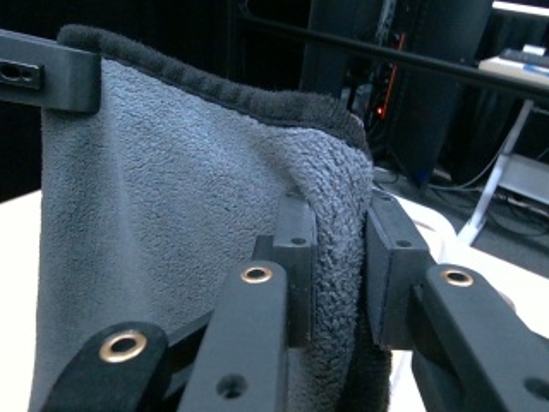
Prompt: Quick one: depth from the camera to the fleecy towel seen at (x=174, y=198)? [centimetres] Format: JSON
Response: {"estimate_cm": 13.5}

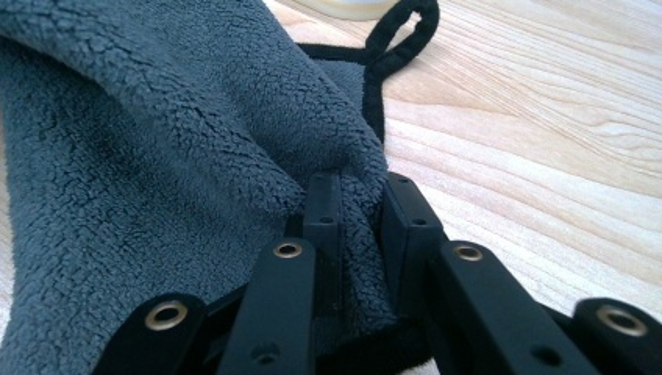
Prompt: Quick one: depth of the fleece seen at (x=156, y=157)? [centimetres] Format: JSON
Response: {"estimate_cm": 9.8}

